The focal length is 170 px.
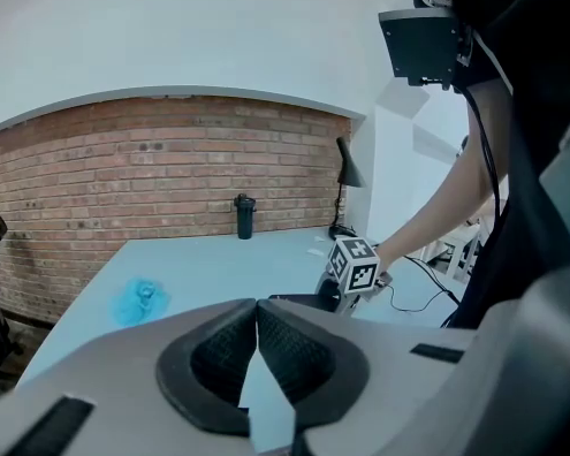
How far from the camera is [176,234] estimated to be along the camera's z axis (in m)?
0.736

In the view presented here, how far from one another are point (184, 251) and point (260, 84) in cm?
76.1

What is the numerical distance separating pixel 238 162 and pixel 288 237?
1.446 ft

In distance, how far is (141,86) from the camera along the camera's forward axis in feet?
1.235

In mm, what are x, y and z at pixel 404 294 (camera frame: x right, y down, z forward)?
(368, 204, 484)

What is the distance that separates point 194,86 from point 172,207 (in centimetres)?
53.5

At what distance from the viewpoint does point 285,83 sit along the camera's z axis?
0.605 metres

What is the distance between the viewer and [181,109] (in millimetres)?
571

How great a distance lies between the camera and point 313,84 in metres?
0.657

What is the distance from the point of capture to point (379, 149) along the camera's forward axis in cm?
86.8

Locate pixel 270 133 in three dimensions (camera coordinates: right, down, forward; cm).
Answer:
(-6.2, -46.7, 77.9)

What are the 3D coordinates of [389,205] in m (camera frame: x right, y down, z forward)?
(0.650, -0.127, 1.020)

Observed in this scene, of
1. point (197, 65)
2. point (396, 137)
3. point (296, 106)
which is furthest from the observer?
point (396, 137)

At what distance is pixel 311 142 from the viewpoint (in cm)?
88.8

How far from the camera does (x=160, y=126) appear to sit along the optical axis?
1.821 ft

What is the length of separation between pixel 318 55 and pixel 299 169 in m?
0.592

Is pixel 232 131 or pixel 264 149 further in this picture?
pixel 264 149

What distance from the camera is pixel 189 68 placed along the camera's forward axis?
42.9cm

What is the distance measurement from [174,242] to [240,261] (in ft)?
1.131

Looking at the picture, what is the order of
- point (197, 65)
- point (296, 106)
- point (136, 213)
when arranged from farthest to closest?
point (296, 106) > point (136, 213) > point (197, 65)

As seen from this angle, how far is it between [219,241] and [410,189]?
1243 millimetres

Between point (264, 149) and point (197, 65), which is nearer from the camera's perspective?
point (197, 65)

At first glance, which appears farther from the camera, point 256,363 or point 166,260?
point 166,260
